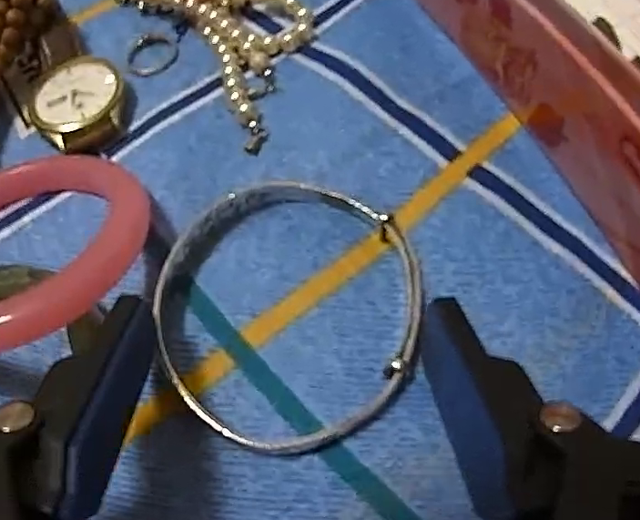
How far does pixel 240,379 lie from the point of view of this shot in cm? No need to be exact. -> 13
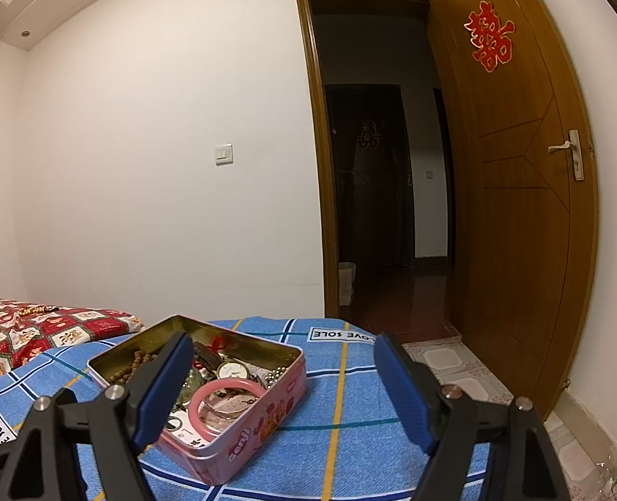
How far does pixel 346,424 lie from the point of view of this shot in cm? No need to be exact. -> 20
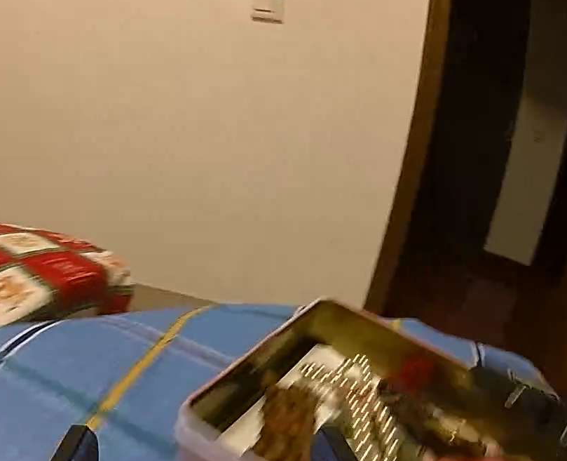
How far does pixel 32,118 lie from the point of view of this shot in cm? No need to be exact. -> 124
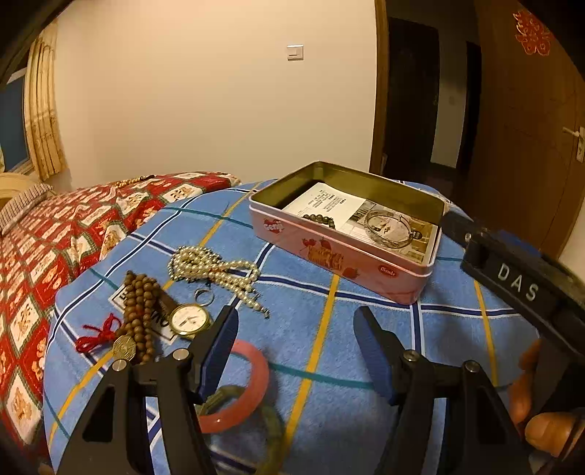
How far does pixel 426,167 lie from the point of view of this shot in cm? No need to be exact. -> 247
